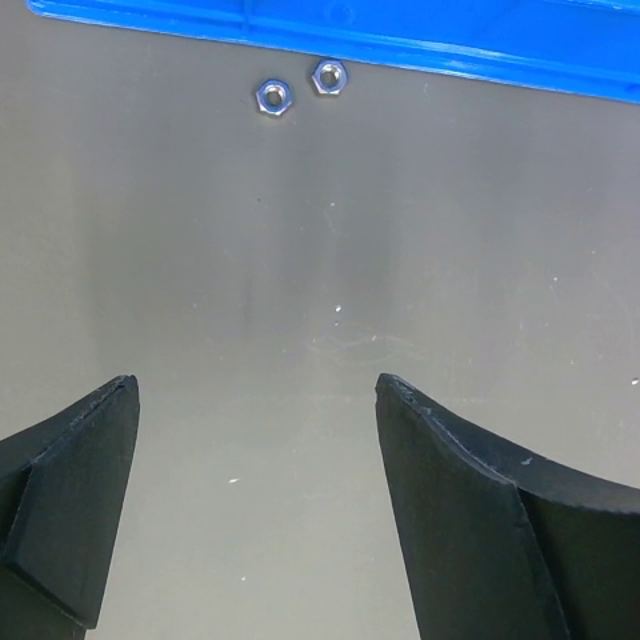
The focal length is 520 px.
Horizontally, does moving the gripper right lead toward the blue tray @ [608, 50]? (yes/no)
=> Yes
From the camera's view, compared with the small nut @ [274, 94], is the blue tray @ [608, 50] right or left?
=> Right
